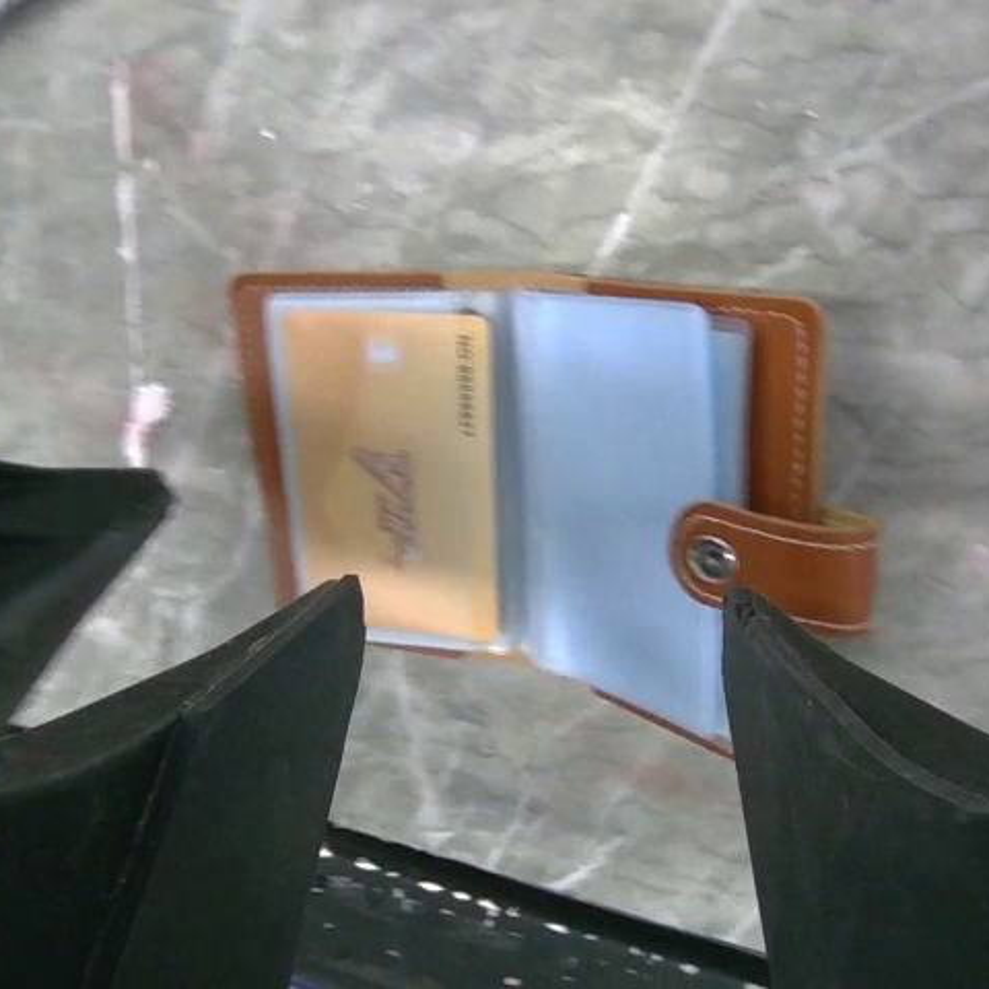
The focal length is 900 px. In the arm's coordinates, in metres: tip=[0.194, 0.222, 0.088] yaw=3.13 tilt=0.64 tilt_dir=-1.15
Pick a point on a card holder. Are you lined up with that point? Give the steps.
Card holder: at (641, 509)
Spot straight below the gripper: (620, 503)
Gap right in the image ≈ 0.006 m
Gap up in the image ≈ -0.001 m
Image right, in the arm's axes = (cos(yaw), sin(yaw)) = (cos(3.13), sin(3.13)) = (-1.000, 0.012)
Image up, in the arm's axes = (-sin(yaw), cos(yaw)) = (-0.012, -1.000)
Move = gap right × image right + gap up × image up = 0.006 × (-1.000, 0.012) + (-0.001) × (-0.012, -1.000) = (-0.006, 0.001) m
New position = tip + move = (0.194, 0.222) + (-0.006, 0.001) = (0.188, 0.223) m
Length of the move = √((-0.006)² + 0.001²) = 0.006 m
Lined up (within 0.02 m)? 0.006 < 0.02, so yes
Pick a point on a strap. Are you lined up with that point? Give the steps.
Strap: at (800, 561)
Spot straight below the gripper: (620, 503)
Gap right in the image ≈ 0.041 m
Gap up in the image ≈ -0.001 m
Image right, in the arm's axes = (cos(yaw), sin(yaw)) = (cos(3.13), sin(3.13)) = (-1.000, 0.012)
Image up, in the arm's axes = (-sin(yaw), cos(yaw)) = (-0.012, -1.000)
Move = gap right × image right + gap up × image up = 0.041 × (-1.000, 0.012) + (-0.001) × (-0.012, -1.000) = (-0.041, 0.001) m
New position = tip + move = (0.194, 0.222) + (-0.041, 0.001) = (0.153, 0.223) m
Length of the move = √((-0.041)² + 0.001²) = 0.041 m
Lined up (within 0.02 m)? 0.041 ≥ 0.02, so no
